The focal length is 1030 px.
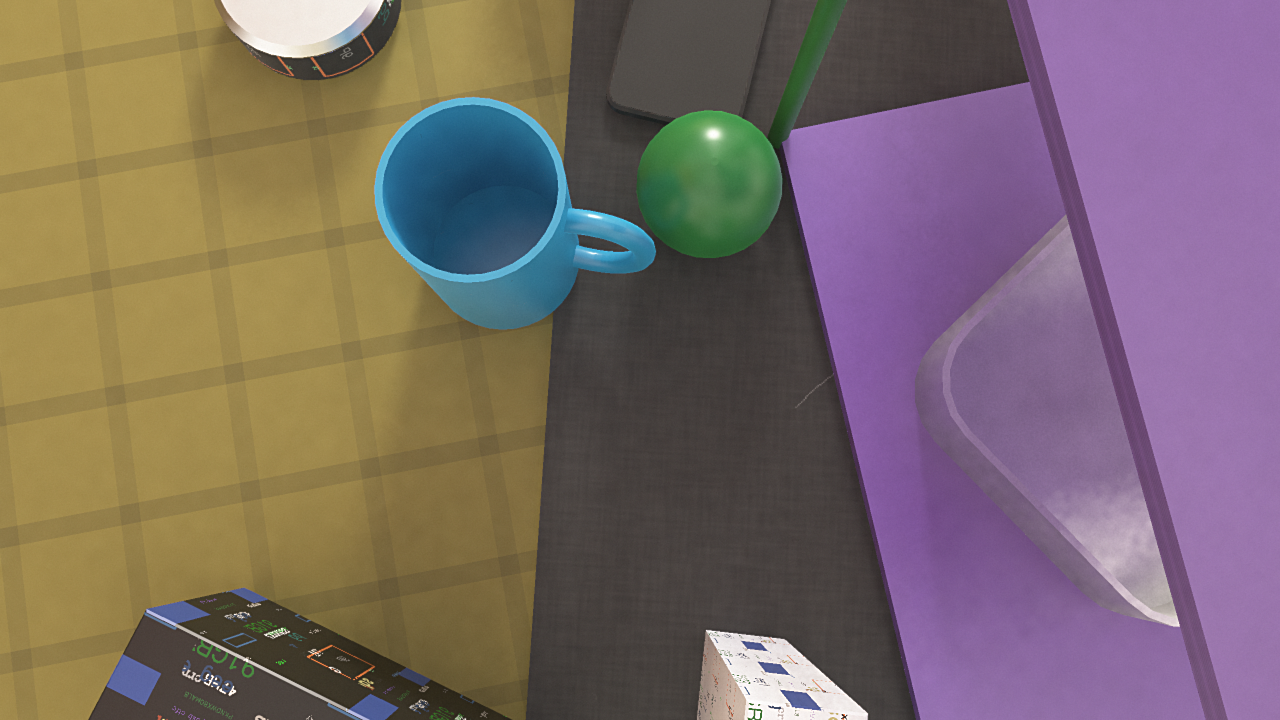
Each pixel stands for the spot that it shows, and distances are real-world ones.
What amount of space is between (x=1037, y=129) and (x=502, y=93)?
0.264m

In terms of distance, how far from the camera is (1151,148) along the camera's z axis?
0.222 metres

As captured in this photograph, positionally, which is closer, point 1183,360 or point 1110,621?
point 1183,360

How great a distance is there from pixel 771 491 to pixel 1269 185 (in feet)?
0.963

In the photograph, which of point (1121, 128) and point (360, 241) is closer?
point (1121, 128)

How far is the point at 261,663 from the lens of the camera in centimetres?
38.3

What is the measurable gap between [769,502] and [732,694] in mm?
151

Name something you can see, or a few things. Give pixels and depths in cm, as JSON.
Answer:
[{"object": "ball", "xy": [709, 184], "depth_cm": 44.0}]

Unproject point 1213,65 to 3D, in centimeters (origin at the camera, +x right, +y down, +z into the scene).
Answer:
(12.5, -6.4, 22.5)

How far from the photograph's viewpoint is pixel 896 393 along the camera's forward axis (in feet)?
1.592

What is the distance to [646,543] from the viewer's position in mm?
484

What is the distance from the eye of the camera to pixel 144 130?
0.512 meters

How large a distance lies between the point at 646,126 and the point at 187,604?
11.76 inches

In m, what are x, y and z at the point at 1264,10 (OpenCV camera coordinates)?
(0.137, -0.077, 0.226)

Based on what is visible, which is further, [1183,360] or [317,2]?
[317,2]

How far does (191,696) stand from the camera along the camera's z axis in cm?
37.7

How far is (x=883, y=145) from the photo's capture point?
0.502 metres

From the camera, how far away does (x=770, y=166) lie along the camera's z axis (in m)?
0.452
